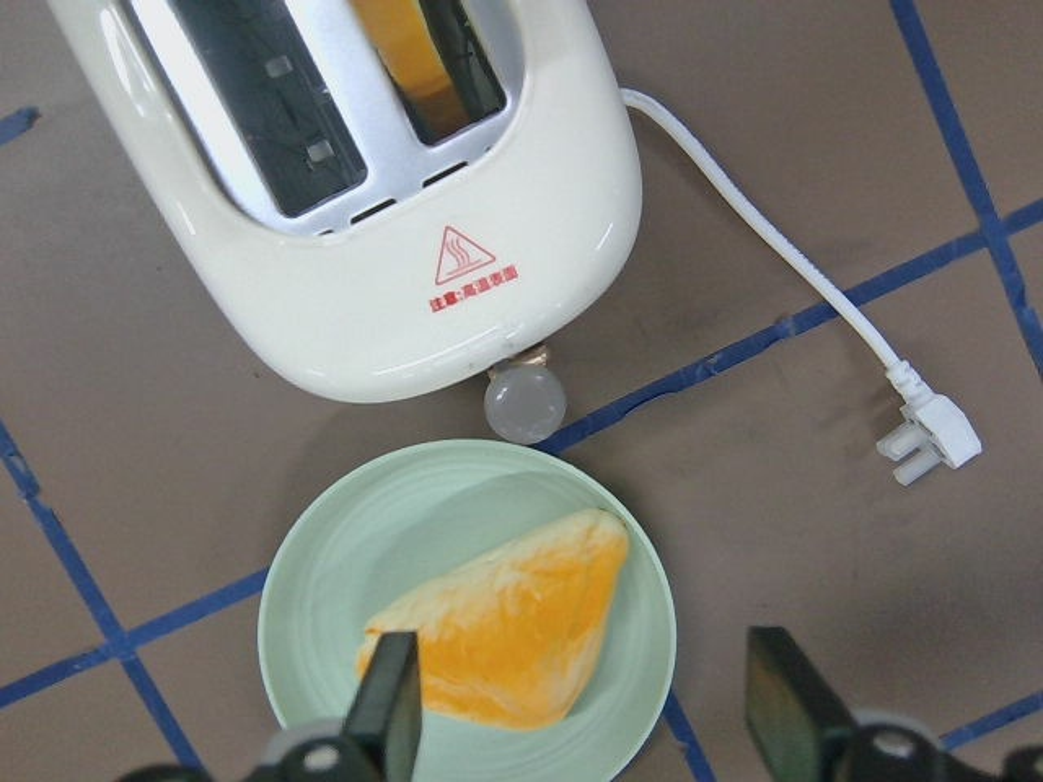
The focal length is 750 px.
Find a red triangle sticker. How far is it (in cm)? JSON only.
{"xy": [462, 253], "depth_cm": 20.4}
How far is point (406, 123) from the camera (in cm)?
20.4
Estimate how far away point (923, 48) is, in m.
0.345
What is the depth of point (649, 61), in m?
0.345
